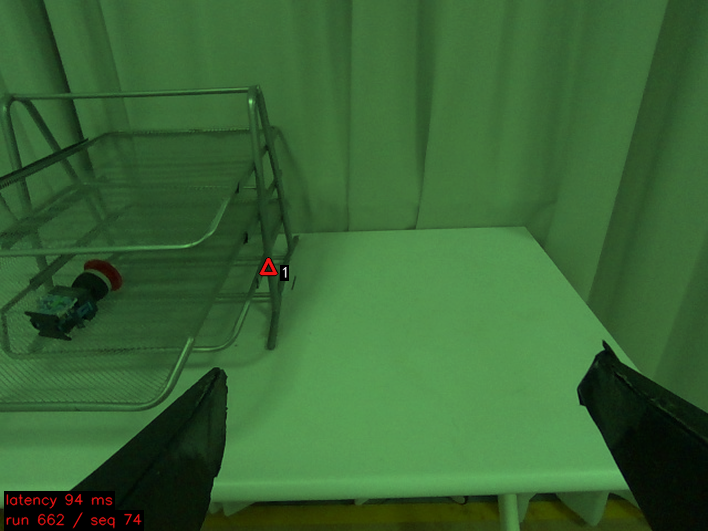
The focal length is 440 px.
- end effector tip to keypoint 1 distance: 44cm
